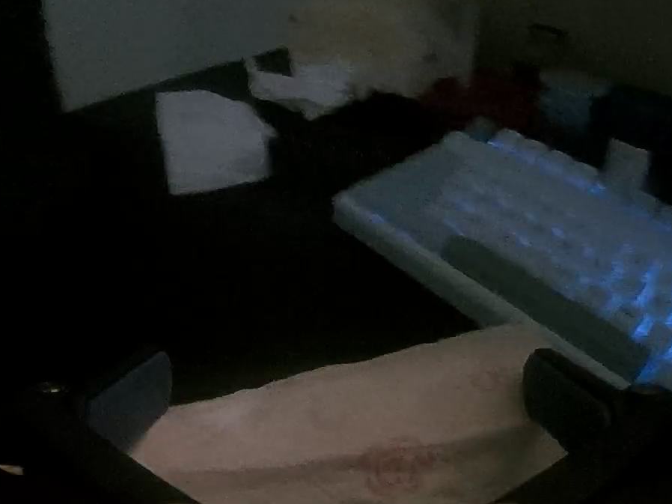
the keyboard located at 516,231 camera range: 29.4 cm
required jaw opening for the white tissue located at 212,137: 7.8 cm
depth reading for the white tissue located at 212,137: 38.7 cm
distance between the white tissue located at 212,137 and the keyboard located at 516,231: 21.6 cm
